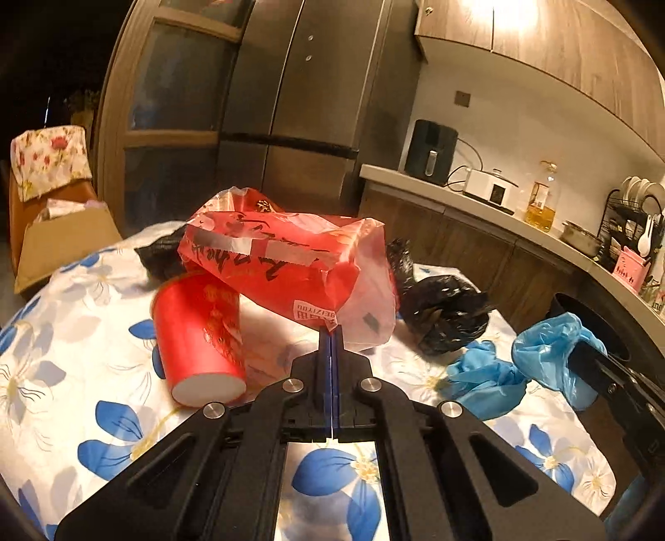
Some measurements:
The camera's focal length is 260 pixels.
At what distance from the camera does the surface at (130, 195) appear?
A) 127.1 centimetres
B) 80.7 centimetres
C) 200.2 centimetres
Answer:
B)
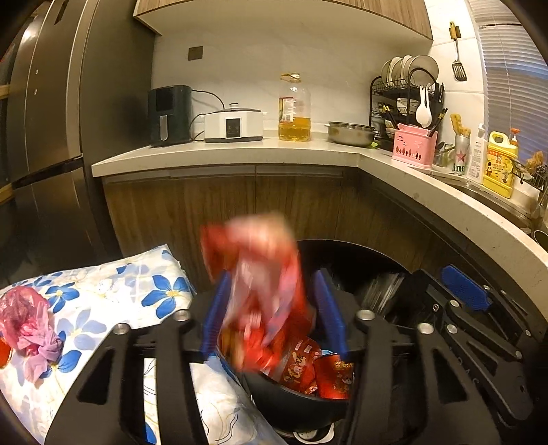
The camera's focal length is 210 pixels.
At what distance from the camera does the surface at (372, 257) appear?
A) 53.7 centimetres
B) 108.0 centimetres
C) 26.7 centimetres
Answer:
C)
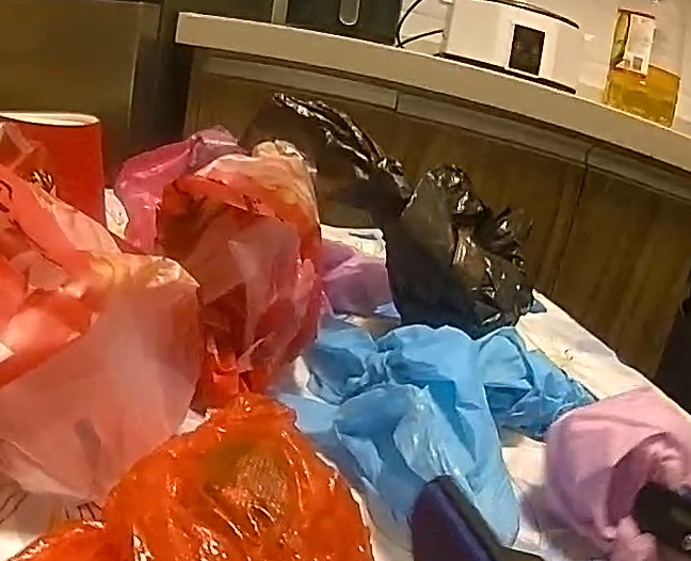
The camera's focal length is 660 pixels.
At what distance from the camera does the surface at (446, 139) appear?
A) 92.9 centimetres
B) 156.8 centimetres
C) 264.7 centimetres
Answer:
A)
